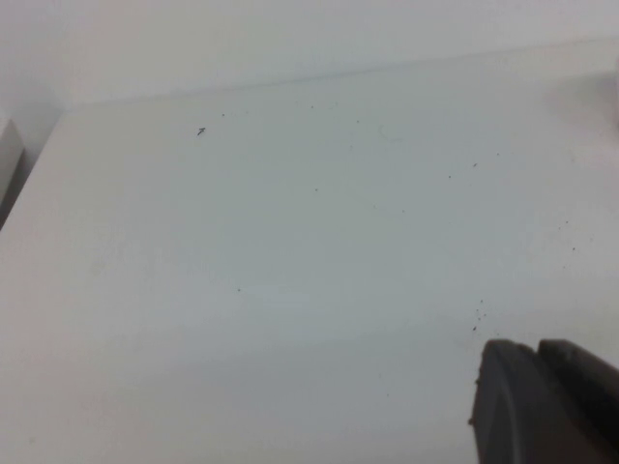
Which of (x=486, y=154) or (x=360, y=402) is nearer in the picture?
(x=360, y=402)

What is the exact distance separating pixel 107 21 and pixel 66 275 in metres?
0.268

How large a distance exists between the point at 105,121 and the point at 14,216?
0.487 feet

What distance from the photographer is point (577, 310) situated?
324 millimetres

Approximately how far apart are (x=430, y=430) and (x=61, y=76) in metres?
0.480

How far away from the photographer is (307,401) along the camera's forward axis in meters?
0.293

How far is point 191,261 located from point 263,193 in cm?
8.5

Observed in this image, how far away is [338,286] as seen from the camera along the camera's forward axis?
1.166 feet

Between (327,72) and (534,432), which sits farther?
(327,72)

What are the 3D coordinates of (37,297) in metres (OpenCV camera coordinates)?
(-0.169, 0.033, 0.372)

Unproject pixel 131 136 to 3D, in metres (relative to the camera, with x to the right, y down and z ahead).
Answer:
(-0.156, -0.097, 0.527)

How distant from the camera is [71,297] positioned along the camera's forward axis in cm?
36.9

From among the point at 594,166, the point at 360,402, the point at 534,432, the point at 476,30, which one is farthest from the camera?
the point at 476,30

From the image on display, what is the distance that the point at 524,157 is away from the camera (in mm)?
448

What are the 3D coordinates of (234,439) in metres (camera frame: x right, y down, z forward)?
(-0.034, 0.092, 0.280)

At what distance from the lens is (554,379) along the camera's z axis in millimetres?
95

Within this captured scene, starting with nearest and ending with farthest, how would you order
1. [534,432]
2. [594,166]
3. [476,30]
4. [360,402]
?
[534,432] < [360,402] < [594,166] < [476,30]

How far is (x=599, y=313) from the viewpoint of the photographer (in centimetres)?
32.2

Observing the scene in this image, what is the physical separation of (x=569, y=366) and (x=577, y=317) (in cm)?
24.3

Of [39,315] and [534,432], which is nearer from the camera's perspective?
[534,432]

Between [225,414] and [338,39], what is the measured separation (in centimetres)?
39.7

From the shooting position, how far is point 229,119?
53.8 cm

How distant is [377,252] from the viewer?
377 mm
